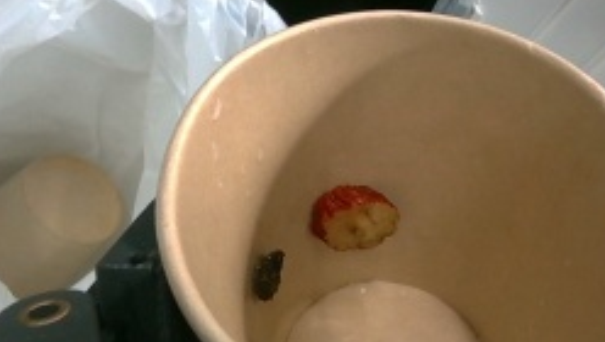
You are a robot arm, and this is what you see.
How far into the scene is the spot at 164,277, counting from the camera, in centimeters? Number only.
7.1
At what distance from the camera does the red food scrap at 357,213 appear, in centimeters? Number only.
13.2
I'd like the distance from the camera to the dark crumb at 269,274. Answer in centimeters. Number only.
12.1
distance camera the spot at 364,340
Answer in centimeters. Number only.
13.7
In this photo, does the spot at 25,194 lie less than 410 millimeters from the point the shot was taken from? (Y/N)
Y
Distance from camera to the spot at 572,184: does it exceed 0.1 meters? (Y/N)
N
